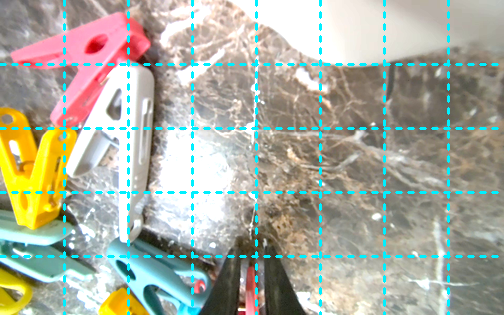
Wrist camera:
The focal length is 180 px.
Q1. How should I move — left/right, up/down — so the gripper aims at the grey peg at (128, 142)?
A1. Slide 2.1 inches left and 2.4 inches up.

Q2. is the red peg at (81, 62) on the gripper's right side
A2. no

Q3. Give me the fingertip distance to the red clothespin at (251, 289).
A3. It measures 0.6 inches.

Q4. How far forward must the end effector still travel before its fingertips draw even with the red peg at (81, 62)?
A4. 0.6 inches or so.

